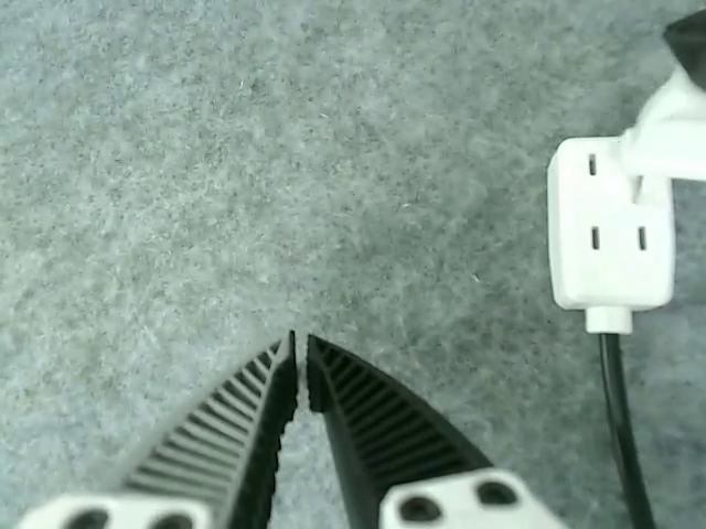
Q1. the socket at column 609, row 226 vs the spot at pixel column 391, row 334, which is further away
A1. It would be the spot at pixel column 391, row 334.

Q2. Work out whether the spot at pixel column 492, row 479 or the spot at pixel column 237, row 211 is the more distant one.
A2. I think the spot at pixel column 237, row 211.

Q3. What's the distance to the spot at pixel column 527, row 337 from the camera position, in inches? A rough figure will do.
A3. That's 6 in.

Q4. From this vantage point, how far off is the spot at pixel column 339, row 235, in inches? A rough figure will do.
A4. The depth is 7 in.

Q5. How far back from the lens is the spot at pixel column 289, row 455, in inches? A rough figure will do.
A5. I'd estimate 7 in.

